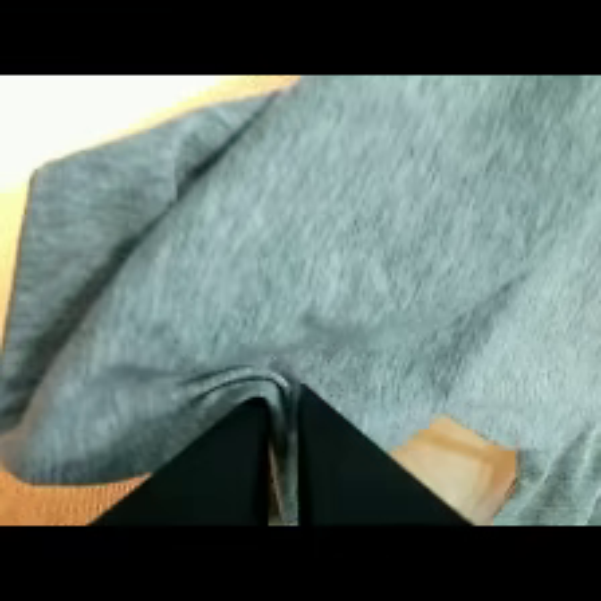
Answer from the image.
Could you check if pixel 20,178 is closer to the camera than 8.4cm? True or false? False
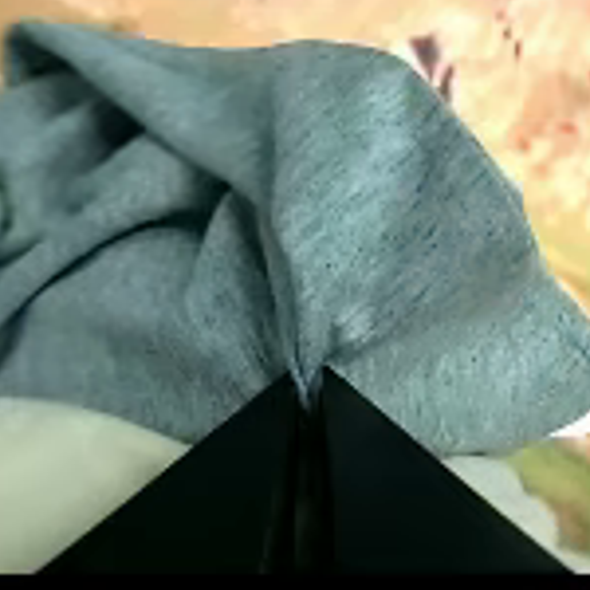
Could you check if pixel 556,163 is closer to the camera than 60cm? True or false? True
